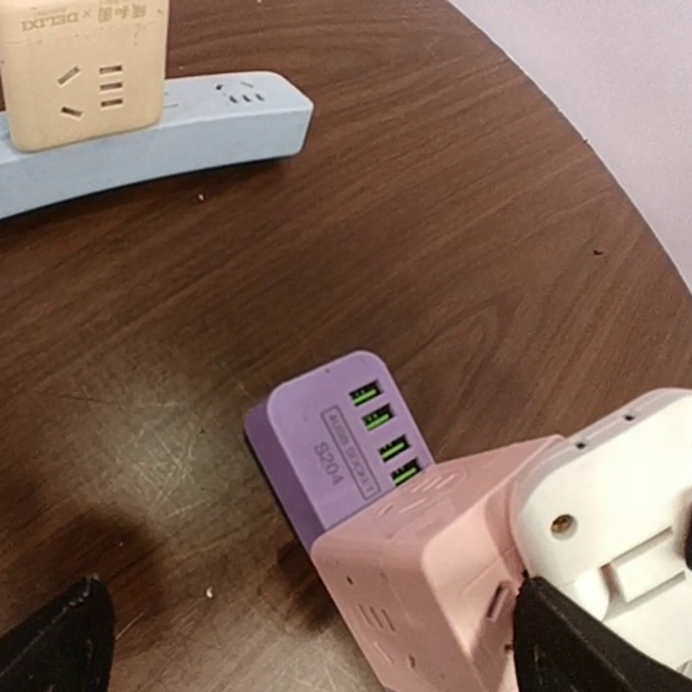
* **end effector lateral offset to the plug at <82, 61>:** Left 3 inches.
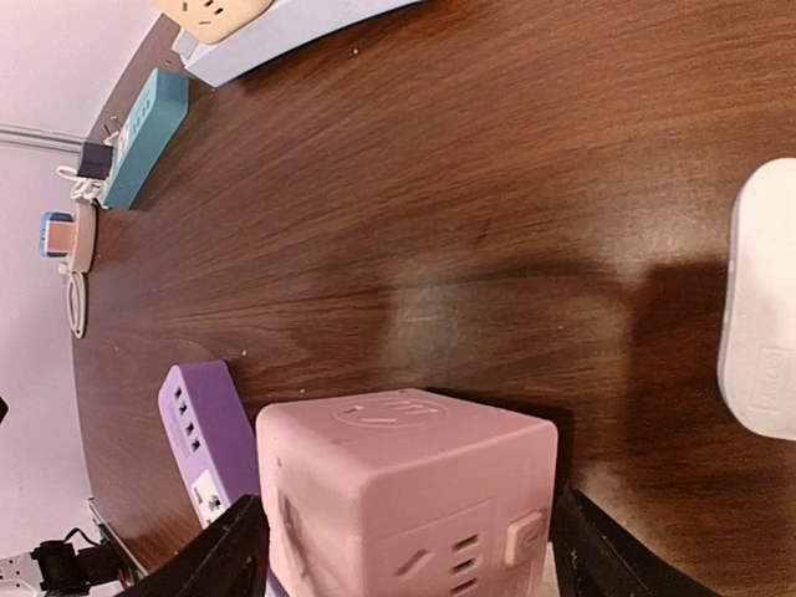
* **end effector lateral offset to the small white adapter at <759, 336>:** Right 3 inches.
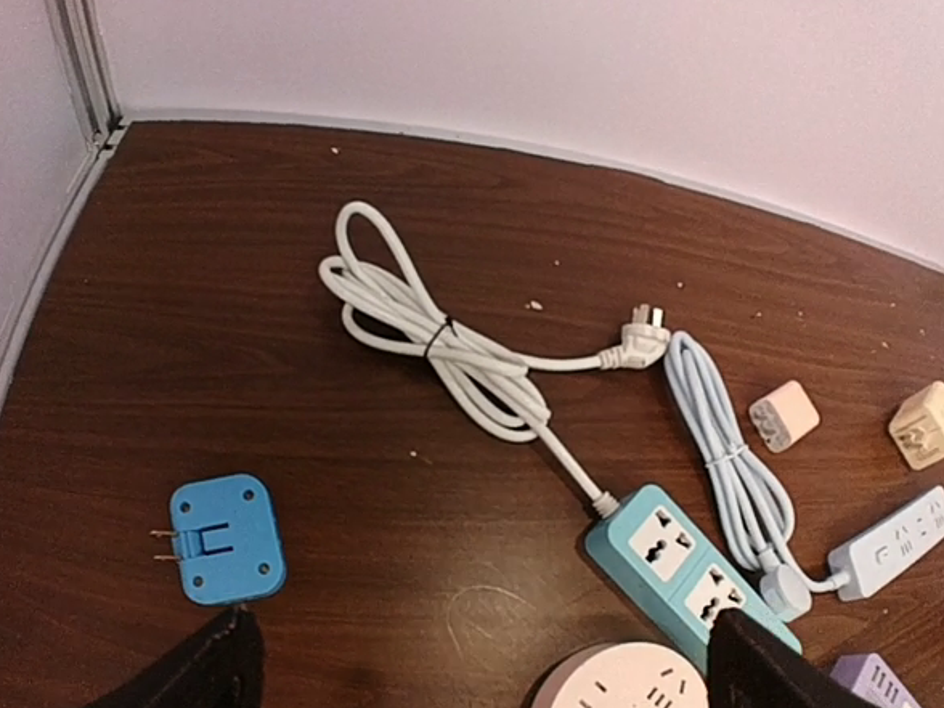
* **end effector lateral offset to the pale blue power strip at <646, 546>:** Right 4 inches.
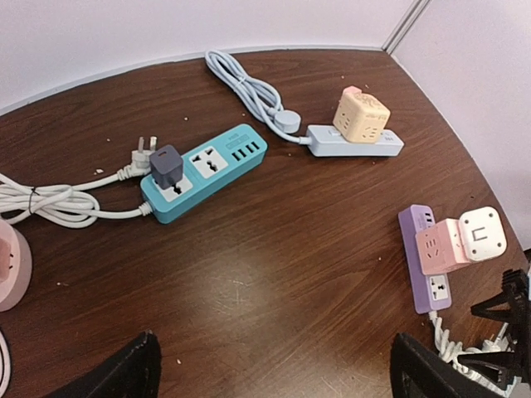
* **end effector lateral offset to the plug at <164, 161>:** Left 4 inches.
